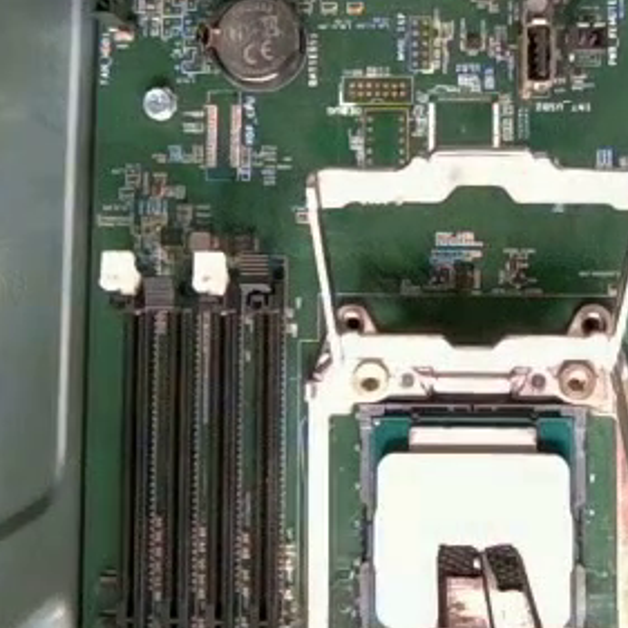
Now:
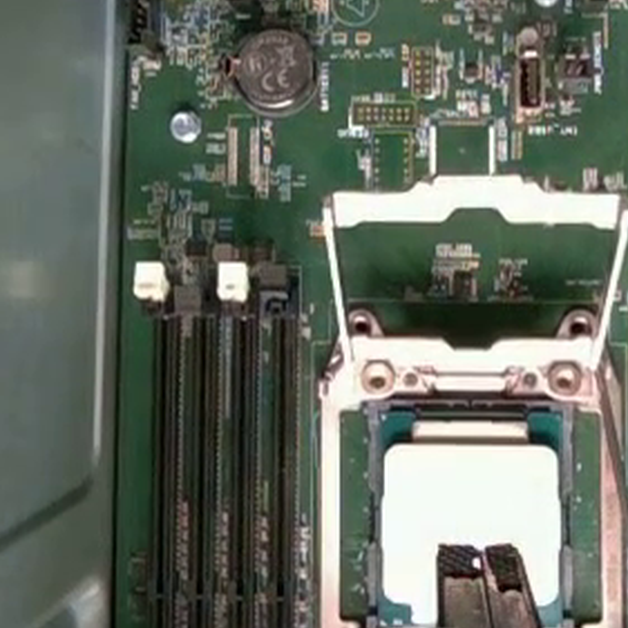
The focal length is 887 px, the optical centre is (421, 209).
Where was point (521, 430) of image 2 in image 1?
[529, 436]
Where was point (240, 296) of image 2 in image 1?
[217, 288]
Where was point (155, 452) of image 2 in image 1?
[125, 461]
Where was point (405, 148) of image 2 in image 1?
[401, 127]
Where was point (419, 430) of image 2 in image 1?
[416, 437]
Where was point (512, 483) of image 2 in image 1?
[519, 495]
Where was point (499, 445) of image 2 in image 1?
[504, 454]
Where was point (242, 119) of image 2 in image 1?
[223, 95]
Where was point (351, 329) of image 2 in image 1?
[341, 326]
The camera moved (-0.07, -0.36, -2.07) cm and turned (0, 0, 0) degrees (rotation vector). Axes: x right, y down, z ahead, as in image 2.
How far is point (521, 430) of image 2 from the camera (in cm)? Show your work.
In image 1: (529, 436)
Lens distortion: small
With the camera's turn undone = (529, 436) rotated by (0, 0, 0) degrees = (529, 436)
Parallax in x = 529 − 521 = 8 px, too small to triangulate
Depth ≈ 21.8 cm
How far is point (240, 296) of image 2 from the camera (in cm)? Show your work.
In image 1: (217, 288)
Lens distortion: small
With the camera's turn undone = (217, 288) rotated by (0, 0, 0) degrees = (217, 288)
Parallax in x = 217 − 240 = -23 px
Pixels from centre = 217 − 421 = -204 px
Depth = (focal length × move right − pixels from centre × move ahead) ÷ parallax = (887 × (-0.07) − (-204) × (-2.07)) ÷ (-23) = (-62.09 − 422.28) ÷ (-23) = -484.37 ÷ (-23) = 21.1 cm
